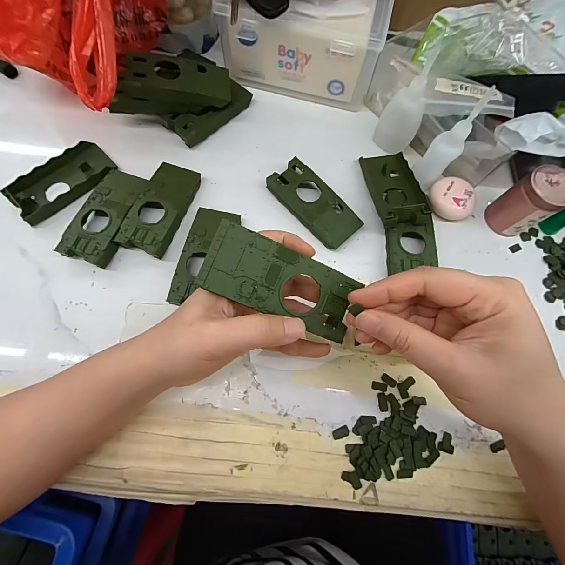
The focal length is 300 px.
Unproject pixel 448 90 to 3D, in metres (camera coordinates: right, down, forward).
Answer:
(0.155, -0.179, 0.279)

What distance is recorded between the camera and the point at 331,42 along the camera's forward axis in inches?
11.84

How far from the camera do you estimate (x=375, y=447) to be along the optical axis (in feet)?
0.836

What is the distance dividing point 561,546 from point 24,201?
1.809 feet

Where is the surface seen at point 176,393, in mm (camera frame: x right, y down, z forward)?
(-96, 100, 268)

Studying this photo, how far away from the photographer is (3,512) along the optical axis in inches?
8.15

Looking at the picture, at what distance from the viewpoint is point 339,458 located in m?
0.257

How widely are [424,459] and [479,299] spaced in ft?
0.583

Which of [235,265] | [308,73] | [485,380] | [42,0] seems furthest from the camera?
[308,73]

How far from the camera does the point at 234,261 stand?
7.36 inches

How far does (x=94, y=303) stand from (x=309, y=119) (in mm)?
321

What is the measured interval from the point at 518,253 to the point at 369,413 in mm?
240

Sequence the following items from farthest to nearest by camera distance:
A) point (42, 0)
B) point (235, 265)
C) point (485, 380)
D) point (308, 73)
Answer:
point (308, 73) → point (42, 0) → point (235, 265) → point (485, 380)

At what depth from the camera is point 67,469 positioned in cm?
22.8

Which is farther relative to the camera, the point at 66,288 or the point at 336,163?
the point at 336,163

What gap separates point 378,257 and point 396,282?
6.02 inches

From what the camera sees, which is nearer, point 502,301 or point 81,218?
point 502,301

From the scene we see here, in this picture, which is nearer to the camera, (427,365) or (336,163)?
(427,365)

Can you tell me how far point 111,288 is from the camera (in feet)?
0.968

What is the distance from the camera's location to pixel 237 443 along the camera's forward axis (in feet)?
0.832

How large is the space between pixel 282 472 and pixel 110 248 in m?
0.260

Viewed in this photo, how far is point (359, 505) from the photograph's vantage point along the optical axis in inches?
9.71

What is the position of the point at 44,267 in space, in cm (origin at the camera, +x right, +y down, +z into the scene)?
(-23.4, -1.4, 29.4)
